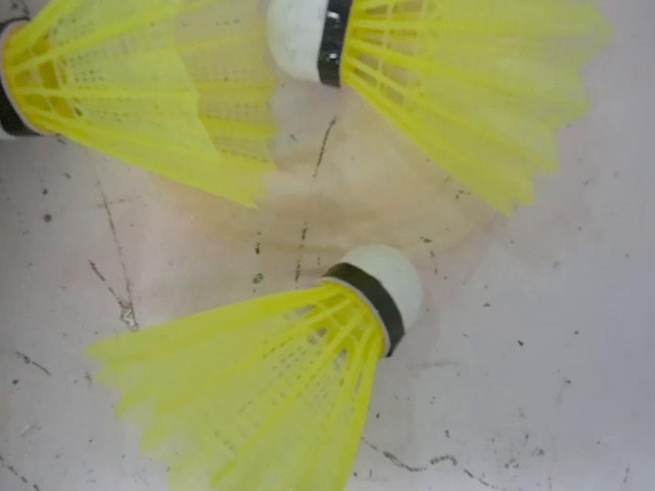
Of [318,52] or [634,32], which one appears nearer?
[318,52]

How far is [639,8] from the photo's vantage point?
0.537 ft

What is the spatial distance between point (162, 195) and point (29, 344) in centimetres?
5.3

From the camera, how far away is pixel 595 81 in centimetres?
15.9

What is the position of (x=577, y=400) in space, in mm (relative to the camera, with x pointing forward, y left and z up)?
(150, -79, -46)

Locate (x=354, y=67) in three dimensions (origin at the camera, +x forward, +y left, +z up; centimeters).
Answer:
(12.5, -0.7, 4.3)

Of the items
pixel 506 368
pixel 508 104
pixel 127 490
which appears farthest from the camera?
pixel 506 368

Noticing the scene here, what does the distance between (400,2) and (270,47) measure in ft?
0.12

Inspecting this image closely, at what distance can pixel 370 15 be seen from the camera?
4.73 inches

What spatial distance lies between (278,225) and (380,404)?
59 mm

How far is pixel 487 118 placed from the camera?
109mm

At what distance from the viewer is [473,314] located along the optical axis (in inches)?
5.79

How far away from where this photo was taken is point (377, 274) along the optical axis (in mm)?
131

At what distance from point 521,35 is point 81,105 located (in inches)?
3.65

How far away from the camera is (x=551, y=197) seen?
6.06 inches

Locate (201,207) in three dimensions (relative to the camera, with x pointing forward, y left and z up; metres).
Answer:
(0.137, 0.037, 0.010)

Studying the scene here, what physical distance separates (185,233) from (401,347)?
7.1 cm

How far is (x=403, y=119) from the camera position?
12.5 centimetres

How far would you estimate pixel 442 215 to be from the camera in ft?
0.49

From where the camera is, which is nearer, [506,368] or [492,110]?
[492,110]

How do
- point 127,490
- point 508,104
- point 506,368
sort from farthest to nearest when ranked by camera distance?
point 506,368 > point 127,490 > point 508,104

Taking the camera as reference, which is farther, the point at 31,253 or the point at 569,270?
the point at 569,270

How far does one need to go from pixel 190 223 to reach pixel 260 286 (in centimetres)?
2.6
